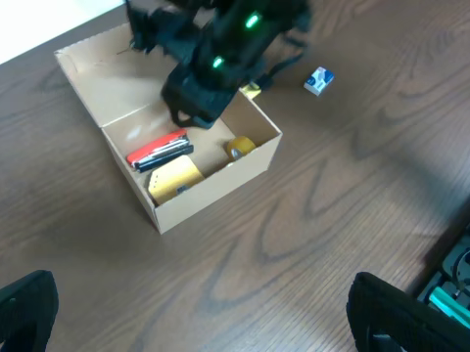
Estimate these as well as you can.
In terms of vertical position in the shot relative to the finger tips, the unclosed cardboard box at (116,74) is further up.
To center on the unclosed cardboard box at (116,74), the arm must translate left.
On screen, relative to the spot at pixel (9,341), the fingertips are higher.
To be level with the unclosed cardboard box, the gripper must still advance 43.0 cm.
